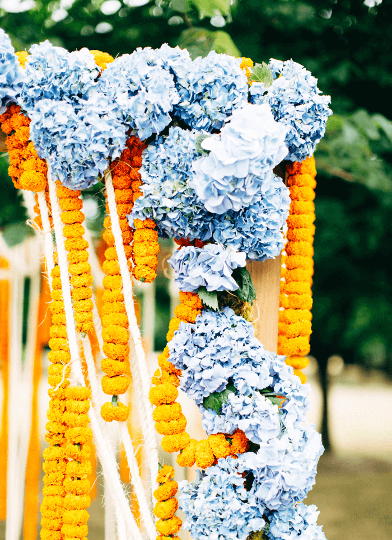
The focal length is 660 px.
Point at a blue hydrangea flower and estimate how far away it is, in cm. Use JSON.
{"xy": [172, 188], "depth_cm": 106.4}
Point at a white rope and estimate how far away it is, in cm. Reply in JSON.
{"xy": [134, 333], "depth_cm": 111.5}
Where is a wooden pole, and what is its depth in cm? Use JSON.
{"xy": [266, 299], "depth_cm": 122.2}
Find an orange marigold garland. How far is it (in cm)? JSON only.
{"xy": [298, 267], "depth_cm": 123.0}
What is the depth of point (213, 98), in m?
1.076
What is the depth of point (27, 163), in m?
1.112
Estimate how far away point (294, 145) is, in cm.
113.6
